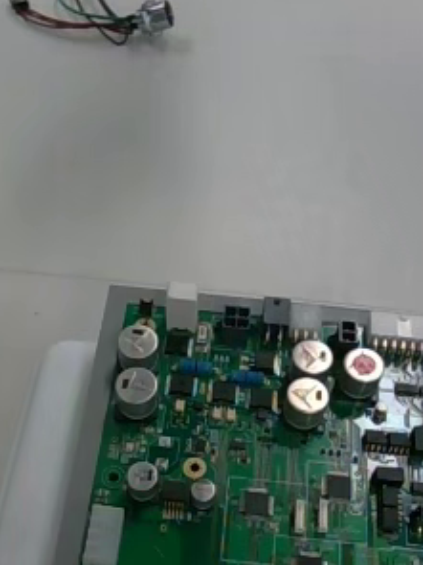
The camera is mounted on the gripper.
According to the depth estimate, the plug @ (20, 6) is 30.6 inches from the camera.
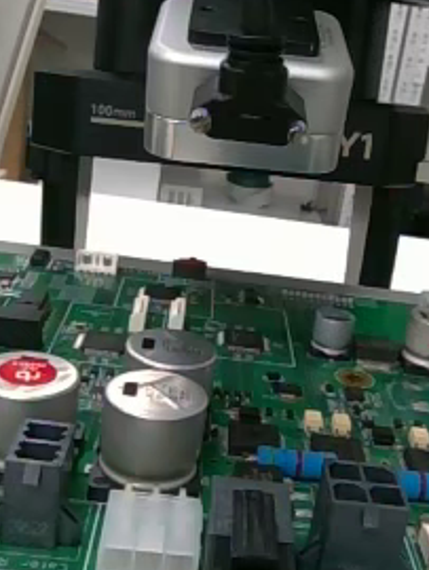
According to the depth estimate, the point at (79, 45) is 97.0 inches from the camera.
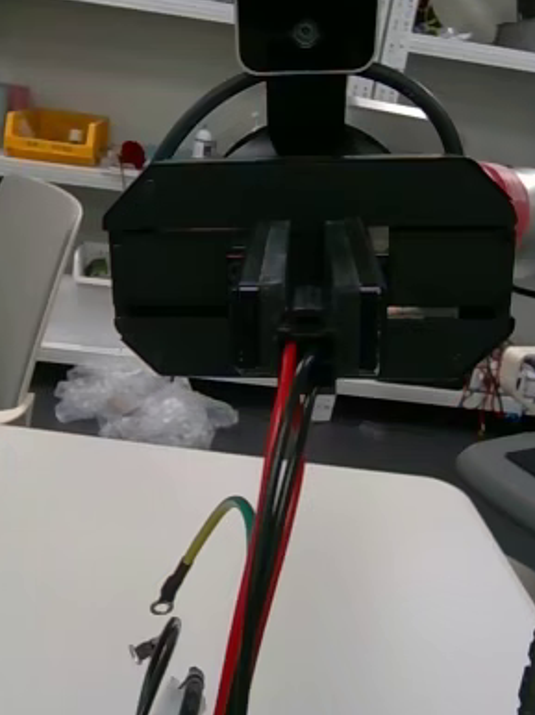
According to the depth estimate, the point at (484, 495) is 62.1 inches from the camera.
